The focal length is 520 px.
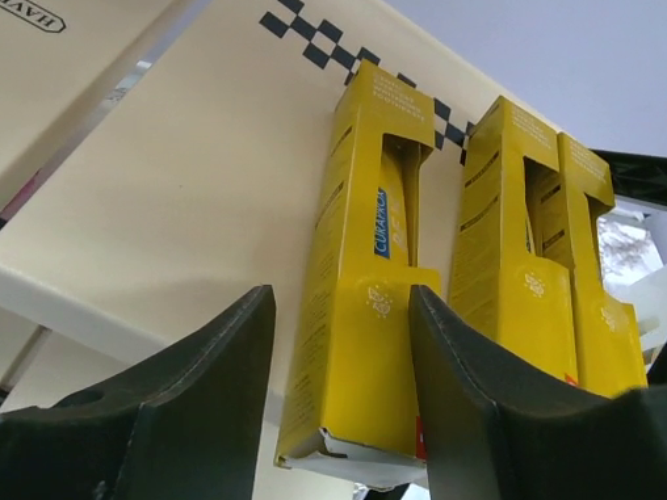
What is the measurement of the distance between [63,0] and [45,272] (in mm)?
110

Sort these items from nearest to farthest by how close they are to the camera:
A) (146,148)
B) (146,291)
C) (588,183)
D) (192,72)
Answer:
(146,291) < (146,148) < (192,72) < (588,183)

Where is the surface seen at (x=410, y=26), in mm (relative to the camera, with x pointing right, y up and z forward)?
(46, 133, 300)

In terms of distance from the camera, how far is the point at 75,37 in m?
0.184

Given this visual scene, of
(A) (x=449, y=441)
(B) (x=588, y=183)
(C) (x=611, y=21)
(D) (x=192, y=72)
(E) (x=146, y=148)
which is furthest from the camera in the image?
(C) (x=611, y=21)

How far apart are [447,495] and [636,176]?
25.5 centimetres

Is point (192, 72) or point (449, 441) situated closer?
point (449, 441)

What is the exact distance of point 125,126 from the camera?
0.579ft

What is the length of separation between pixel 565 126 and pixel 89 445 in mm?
677

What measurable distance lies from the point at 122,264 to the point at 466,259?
0.438ft

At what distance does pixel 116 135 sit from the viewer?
17.3cm

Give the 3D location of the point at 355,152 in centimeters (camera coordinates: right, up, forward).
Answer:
(0.8, 3.5, 18.5)

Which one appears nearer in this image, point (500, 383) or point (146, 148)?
point (500, 383)

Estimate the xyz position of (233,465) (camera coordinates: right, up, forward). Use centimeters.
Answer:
(-2.1, -4.5, 10.9)

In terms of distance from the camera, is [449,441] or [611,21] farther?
[611,21]

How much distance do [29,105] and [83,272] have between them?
2.34 inches

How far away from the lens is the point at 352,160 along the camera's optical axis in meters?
0.183

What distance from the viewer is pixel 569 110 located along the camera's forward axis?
601 millimetres

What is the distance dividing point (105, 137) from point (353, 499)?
309 mm

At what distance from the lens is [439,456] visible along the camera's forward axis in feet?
0.295

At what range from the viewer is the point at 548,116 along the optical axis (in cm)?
60.6

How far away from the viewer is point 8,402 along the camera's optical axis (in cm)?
29.9

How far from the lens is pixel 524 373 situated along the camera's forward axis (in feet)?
0.270
